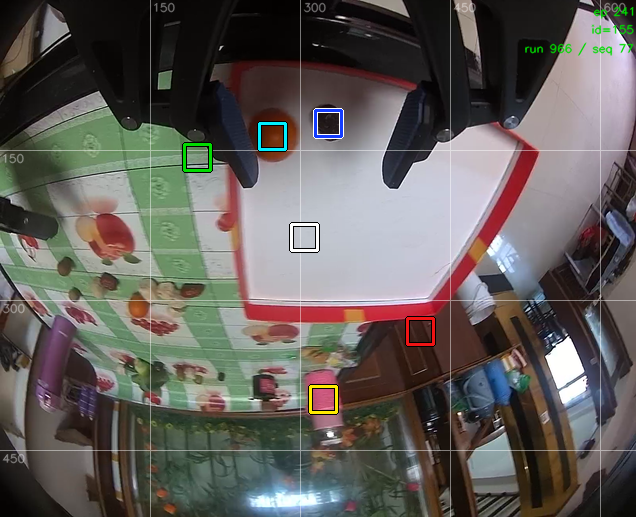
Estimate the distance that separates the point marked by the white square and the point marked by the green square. 12.0 centimetres
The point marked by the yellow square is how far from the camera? 47.7 centimetres
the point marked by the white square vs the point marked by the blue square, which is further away the point marked by the white square
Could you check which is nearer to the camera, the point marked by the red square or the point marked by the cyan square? the point marked by the cyan square
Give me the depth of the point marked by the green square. 16.5 centimetres
